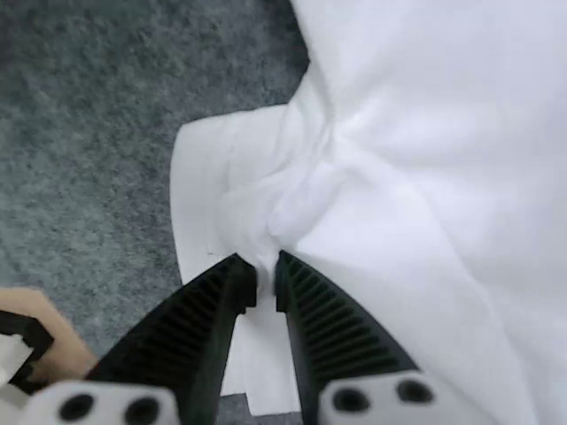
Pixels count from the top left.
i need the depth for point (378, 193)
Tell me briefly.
About 4.4 in.
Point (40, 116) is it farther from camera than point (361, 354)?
Yes
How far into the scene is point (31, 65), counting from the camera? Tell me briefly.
4.1 in, roughly.
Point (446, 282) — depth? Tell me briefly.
Its depth is about 4.8 in.
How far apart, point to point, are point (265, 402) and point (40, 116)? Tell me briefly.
Just about 5.2 in.
